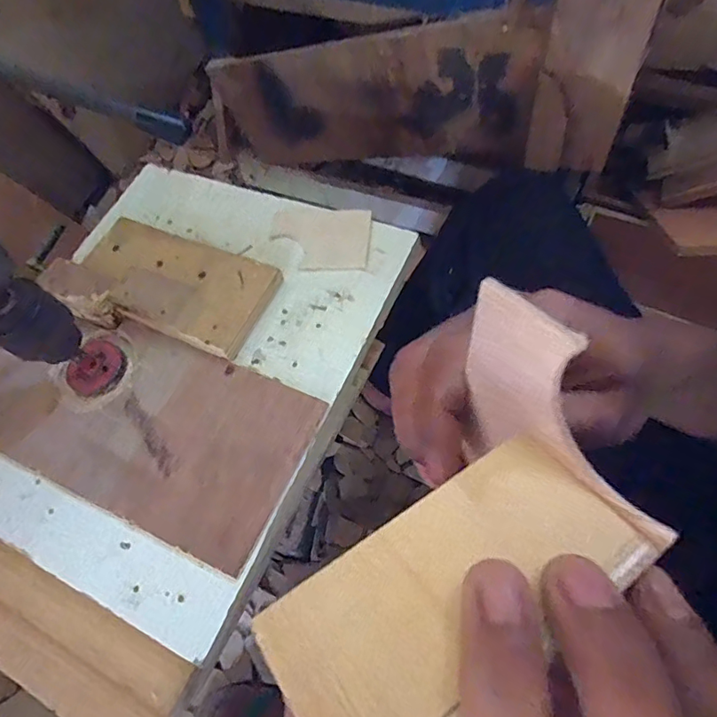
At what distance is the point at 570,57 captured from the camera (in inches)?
21.90

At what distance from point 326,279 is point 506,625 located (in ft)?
1.29

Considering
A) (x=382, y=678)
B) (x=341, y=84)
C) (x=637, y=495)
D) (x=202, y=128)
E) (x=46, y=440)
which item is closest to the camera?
(x=382, y=678)

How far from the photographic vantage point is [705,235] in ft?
2.13

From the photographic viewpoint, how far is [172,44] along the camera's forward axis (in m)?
1.07

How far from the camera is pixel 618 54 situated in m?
0.54

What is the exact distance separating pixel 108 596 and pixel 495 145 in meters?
0.71

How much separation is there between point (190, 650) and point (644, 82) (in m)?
1.15

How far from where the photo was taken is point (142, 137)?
1.09m

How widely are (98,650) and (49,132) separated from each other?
95.0 centimetres

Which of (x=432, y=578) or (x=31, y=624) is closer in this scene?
(x=432, y=578)

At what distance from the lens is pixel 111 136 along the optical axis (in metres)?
1.03

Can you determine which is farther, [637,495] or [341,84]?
[341,84]

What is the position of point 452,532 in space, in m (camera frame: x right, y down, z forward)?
(0.024, 0.045, 0.128)

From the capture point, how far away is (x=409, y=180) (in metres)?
0.91

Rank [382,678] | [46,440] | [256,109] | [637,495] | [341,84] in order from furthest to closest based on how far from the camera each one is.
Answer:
[256,109], [341,84], [46,440], [637,495], [382,678]

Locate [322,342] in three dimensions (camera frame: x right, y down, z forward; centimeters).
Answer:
(-3.2, -1.4, 44.3)

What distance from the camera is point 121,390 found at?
44.5cm

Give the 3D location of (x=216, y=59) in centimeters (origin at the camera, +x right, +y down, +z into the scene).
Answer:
(-21.4, -45.3, 75.4)

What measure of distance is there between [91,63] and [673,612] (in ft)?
3.94

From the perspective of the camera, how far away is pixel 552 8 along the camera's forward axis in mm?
528

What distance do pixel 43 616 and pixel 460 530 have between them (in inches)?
16.27

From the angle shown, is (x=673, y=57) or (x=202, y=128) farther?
(x=202, y=128)
